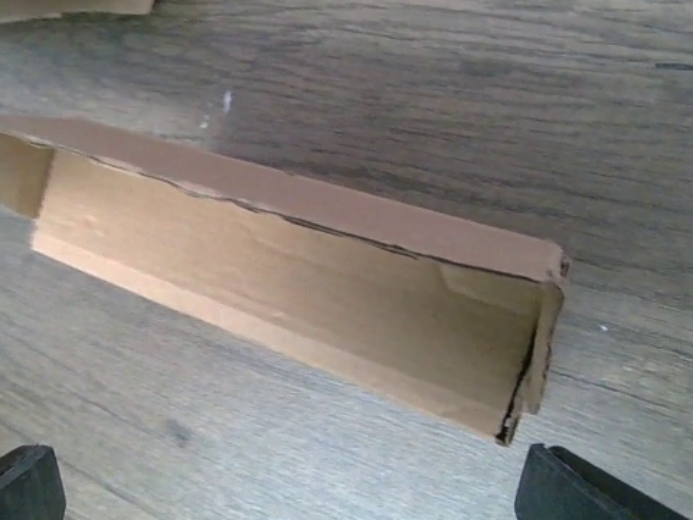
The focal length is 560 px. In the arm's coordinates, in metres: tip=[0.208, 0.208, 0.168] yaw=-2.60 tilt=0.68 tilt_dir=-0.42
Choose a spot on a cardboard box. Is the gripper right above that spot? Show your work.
Cardboard box: at (430, 308)
Going straight down, the gripper lands at: (447, 394)
Gap right in the picture ≈ 0.012 m (measured parallel to the ground, though from here the point appears left of the landing spot)
Gap up in the picture ≈ 0.031 m
Picture right, in the arm's axes = (cos(yaw), sin(yaw)) = (cos(-2.60), sin(-2.60)) = (-0.857, -0.516)
Picture up, in the arm's axes = (-sin(yaw), cos(yaw)) = (0.516, -0.857)
Move = gap right × picture right + gap up × picture up = 0.012 × (-0.857, -0.516) + 0.031 × (0.516, -0.857) = (0.006, -0.033) m
Goal = tip + move = (0.208, 0.208) + (0.006, -0.033) = (0.214, 0.175) m
Distance to move = √(0.006² + (-0.033)²) = 0.034 m
Lined up (within 0.02 m)? 0.034 ≥ 0.02, so no
